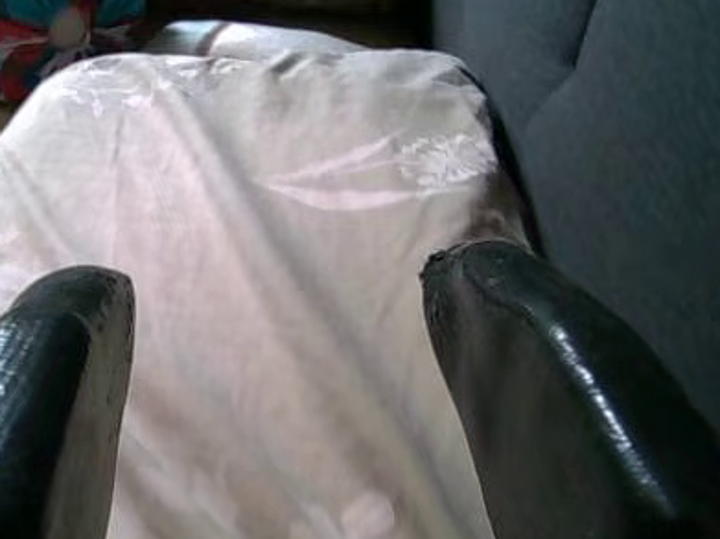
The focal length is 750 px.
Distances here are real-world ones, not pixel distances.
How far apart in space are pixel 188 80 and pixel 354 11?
38.3 centimetres

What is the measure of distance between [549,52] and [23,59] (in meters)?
0.47

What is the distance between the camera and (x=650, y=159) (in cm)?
31.7

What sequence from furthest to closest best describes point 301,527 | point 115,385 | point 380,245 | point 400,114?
point 400,114
point 380,245
point 301,527
point 115,385

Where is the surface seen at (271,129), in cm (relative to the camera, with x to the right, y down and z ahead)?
(-5.8, -9.0, 47.7)

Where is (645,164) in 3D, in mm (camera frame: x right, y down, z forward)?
(116, -43, 322)

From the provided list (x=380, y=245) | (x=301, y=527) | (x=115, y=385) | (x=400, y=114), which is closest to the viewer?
(x=115, y=385)

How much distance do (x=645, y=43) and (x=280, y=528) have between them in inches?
9.96

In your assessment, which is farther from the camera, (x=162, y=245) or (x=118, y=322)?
(x=162, y=245)

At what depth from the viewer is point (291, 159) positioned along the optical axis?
0.45 metres

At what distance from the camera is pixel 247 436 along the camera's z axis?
275 mm

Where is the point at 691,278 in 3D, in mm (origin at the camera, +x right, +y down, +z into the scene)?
(118, 4, 281)

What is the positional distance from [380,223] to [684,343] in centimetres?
15.9

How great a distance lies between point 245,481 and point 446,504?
0.232 feet

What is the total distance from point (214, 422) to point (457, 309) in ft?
0.68

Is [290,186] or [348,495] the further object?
[290,186]

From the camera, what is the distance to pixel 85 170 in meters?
0.45

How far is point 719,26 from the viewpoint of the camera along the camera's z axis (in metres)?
0.28

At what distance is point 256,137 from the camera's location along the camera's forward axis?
0.47 m

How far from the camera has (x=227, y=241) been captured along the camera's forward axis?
381mm

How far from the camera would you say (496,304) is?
82 mm

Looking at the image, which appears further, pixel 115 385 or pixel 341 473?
pixel 341 473

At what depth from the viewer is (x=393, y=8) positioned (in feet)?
2.82
